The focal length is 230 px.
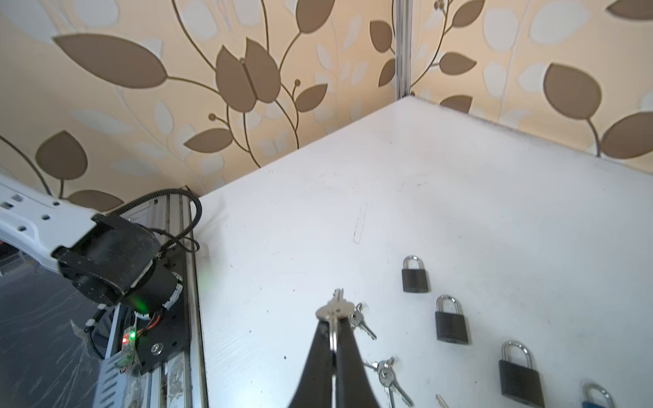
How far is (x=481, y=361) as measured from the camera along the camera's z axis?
0.25 metres

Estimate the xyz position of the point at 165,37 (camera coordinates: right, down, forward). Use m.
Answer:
(-0.335, -0.298, 0.451)

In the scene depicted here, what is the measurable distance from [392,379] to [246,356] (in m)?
0.18

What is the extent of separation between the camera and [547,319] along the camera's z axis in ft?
0.86

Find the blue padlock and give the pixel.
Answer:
(597, 395)

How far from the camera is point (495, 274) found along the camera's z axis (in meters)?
0.31

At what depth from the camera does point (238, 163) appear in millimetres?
649

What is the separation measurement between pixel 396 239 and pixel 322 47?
1.693 ft

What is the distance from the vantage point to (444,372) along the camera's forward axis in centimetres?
24.6

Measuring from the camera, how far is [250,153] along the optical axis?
0.65 meters

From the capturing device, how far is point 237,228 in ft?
1.52

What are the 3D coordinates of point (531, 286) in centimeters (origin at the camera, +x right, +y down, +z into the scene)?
(24.8, 10.5, 28.8)

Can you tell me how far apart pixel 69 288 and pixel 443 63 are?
37.76 inches

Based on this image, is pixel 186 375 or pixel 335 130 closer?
pixel 186 375

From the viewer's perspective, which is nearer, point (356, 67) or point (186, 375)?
point (186, 375)

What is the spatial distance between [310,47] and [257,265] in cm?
52.1

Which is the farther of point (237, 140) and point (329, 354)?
point (237, 140)

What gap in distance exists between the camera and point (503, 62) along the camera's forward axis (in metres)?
0.51
